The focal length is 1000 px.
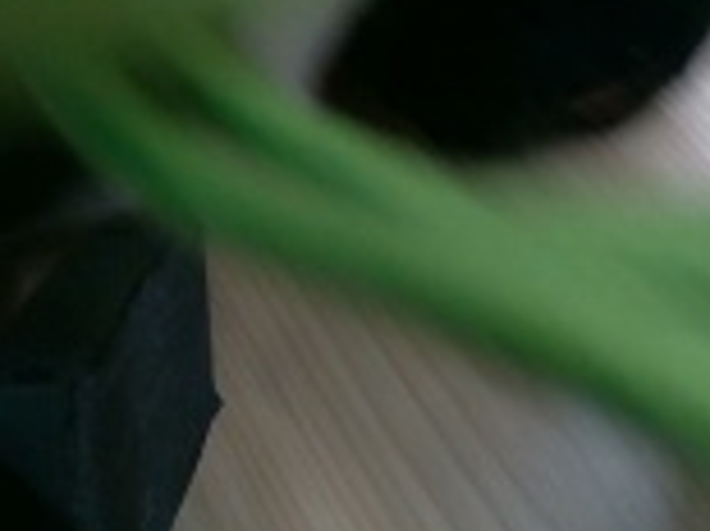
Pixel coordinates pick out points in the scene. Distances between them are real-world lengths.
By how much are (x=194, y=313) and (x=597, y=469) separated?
50 mm

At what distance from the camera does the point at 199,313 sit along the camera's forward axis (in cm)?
9.2

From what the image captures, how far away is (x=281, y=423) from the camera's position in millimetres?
116

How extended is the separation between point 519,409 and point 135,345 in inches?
2.16

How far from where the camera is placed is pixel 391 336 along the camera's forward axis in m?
0.12

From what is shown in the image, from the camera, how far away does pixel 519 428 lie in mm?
116

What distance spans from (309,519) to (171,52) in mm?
58

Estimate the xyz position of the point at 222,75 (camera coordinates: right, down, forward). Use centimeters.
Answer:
(-1.0, -1.5, 7.8)

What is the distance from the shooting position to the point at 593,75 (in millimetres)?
119

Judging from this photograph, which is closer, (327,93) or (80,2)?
(80,2)

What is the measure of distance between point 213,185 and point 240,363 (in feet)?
0.12

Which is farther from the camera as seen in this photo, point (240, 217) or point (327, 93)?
point (327, 93)

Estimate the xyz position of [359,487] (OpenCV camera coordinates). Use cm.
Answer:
(0.1, 2.5, 11.4)

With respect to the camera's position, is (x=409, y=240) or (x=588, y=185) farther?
(x=588, y=185)

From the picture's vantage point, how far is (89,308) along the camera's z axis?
76 millimetres

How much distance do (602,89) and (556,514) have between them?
5.1cm

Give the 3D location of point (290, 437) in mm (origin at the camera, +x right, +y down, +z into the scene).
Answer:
(-7, 19, 117)

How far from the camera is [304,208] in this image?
0.08 m

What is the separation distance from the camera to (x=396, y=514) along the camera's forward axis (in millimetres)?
112

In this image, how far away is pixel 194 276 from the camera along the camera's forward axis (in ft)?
0.30

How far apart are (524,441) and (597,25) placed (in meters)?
0.05
